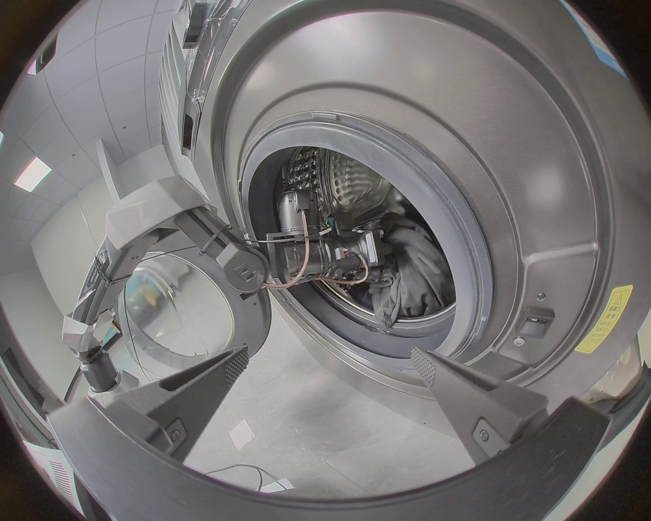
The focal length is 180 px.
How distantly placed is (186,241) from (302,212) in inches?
9.38

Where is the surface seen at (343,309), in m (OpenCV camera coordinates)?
(0.035, 0.102, 0.349)

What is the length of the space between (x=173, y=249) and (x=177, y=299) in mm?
119

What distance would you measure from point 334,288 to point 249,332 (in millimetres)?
224

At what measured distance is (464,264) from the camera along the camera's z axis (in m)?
0.081

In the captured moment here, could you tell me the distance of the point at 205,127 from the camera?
170 mm

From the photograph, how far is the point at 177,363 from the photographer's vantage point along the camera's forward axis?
1.103 ft

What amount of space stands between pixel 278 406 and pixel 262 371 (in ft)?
0.629

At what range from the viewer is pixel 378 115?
0.072 m

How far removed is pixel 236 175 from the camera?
8.39 inches

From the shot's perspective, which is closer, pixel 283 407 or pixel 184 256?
pixel 184 256

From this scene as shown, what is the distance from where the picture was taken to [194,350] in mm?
372

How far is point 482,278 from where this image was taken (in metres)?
0.077

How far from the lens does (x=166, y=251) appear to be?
0.271 m

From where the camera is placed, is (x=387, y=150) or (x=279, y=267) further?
(x=279, y=267)

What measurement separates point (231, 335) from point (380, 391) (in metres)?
0.359

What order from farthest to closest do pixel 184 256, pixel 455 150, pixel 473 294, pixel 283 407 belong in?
pixel 283 407 > pixel 184 256 > pixel 473 294 > pixel 455 150

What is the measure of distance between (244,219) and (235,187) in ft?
0.168

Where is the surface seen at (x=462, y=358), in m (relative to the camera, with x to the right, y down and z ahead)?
(0.119, 0.086, 0.116)

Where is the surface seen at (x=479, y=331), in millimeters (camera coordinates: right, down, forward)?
(107, 50, 93)

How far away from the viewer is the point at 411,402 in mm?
245

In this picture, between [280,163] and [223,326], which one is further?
[223,326]

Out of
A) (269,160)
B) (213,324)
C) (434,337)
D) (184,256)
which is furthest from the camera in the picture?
(213,324)
